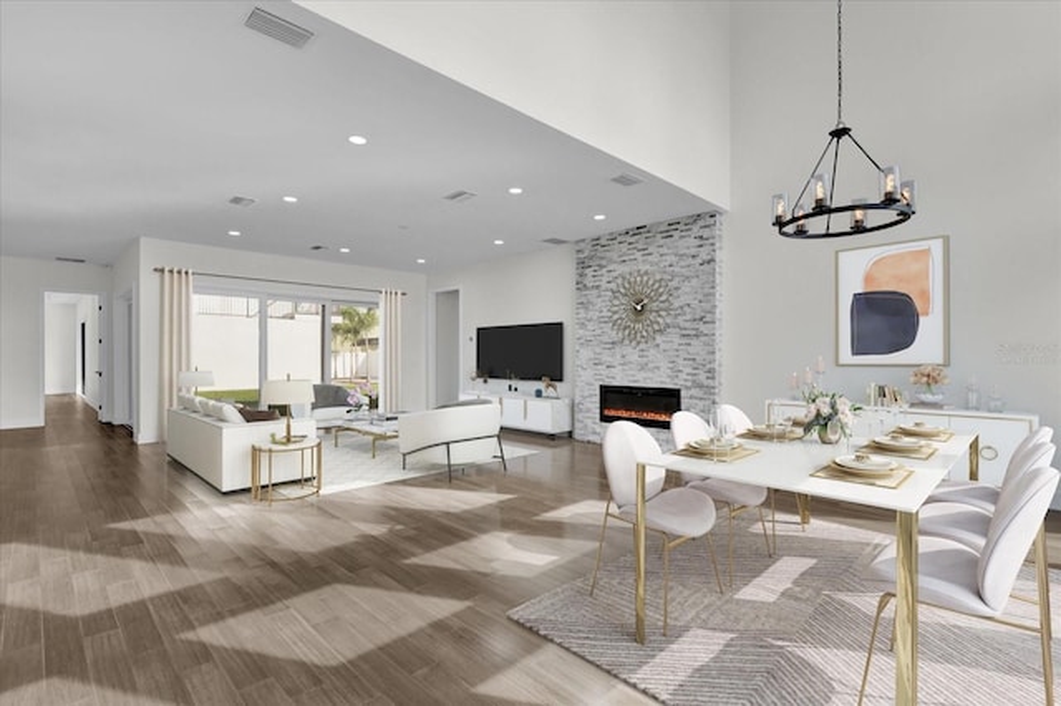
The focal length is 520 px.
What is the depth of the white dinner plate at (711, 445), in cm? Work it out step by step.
Endpoints: (688, 445), (742, 445)
True span ≈ 26.7 cm
Apparent span = 742 - 688 = 54 px
Distance from the camera = focal length · true span / apparent span = 520 · 26.7 / 54 = 257.1 cm
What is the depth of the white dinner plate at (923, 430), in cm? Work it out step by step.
Endpoints: (897, 427), (944, 432)
True span ≈ 28.9 cm
Apparent span = √((944 - 897)² + (432 - 427)²) = 47 px
Distance from the camera = focal length · true span / apparent span = 520 · 28.9 / 47 = 319.7 cm
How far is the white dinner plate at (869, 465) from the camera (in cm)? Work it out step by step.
Endpoints: (833, 460), (896, 469)
True span ≈ 26.3 cm
Apparent span = √((896 - 833)² + (469 - 460)²) = 64 px
Distance from the camera = focal length · true span / apparent span = 520 · 26.3 / 64 = 213.7 cm
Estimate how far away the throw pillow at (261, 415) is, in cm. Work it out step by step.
Endpoints: (240, 414), (280, 416)
True span ≈ 37.8 cm
Apparent span = √((280 - 240)² + (416 - 414)²) = 40 px
Distance from the camera = focal length · true span / apparent span = 520 · 37.8 / 40 = 491.4 cm
